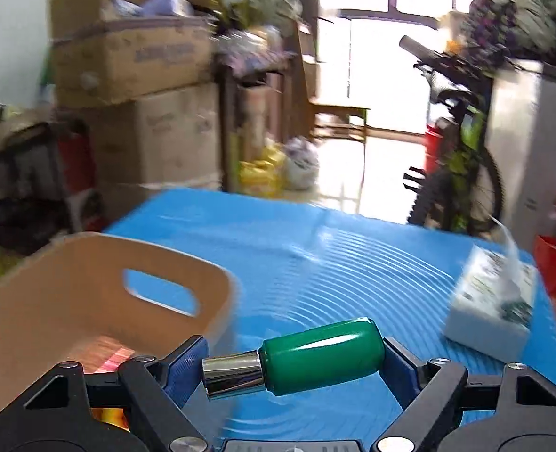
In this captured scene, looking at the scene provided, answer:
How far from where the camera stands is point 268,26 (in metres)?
1.64

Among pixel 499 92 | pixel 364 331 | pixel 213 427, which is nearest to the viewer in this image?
pixel 364 331

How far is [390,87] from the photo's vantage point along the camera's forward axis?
9.551 ft

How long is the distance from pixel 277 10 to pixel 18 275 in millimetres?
1829

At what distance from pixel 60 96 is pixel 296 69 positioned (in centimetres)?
136.6

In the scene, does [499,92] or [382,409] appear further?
[499,92]

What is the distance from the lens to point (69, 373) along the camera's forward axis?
0.249 feet

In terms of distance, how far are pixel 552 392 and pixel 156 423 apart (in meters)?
0.10

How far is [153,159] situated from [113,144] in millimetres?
141

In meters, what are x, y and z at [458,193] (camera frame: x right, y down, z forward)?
(0.462, -0.093, 0.823)

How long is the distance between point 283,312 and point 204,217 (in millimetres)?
276

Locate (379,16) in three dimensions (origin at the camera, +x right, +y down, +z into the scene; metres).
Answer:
(0.852, -1.860, 2.605)

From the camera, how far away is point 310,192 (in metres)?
1.87

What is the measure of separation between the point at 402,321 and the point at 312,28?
226.8cm

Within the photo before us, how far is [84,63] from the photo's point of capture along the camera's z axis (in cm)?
78.9

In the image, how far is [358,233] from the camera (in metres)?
0.54

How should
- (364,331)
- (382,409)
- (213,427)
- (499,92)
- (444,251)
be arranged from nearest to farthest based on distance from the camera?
1. (364,331)
2. (213,427)
3. (382,409)
4. (444,251)
5. (499,92)

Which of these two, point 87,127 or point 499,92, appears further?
point 499,92

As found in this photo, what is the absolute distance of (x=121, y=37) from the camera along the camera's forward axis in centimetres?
78.0

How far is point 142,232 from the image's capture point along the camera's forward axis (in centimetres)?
55.6

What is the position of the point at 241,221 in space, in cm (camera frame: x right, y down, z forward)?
(-6.0, -0.8, 58.3)

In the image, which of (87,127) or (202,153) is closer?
(87,127)

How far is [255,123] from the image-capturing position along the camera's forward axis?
5.479ft
